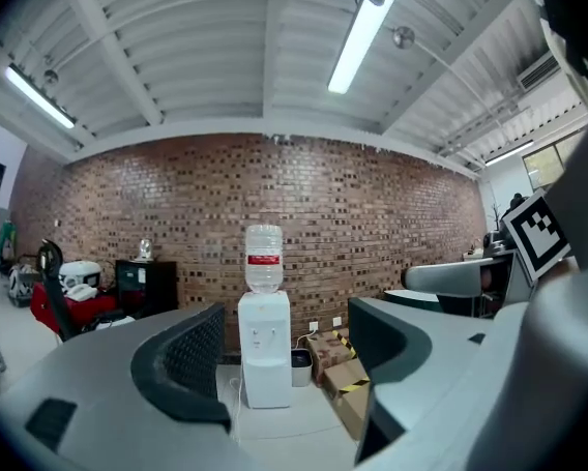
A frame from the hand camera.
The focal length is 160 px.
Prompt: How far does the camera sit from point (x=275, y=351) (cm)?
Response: 85.6 cm.

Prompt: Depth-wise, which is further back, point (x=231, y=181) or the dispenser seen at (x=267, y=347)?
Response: Point (x=231, y=181).

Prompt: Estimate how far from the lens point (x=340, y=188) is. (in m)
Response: 1.647 m.

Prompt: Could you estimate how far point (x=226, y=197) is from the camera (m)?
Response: 1.418 m.

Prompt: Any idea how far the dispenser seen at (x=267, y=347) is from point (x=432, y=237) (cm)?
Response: 248.7 cm.

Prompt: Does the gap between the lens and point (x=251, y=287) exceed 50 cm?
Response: Yep.

